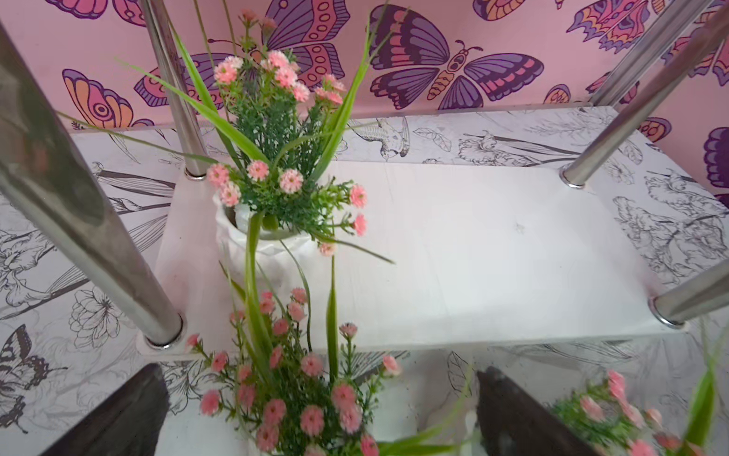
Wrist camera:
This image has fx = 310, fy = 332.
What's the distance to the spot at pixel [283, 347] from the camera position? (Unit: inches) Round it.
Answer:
7 inches or so.
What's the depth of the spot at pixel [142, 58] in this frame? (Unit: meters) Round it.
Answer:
The camera is 0.37 meters from the spot at pixel [142, 58].
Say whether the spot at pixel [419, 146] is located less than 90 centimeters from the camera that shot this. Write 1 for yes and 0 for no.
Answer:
1
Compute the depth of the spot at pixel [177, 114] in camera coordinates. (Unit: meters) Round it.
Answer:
Looks like 0.25 meters.
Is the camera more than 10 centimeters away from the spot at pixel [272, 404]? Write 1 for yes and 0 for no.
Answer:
1
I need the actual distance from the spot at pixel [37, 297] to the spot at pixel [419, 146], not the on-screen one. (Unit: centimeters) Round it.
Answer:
roughly 51 centimeters
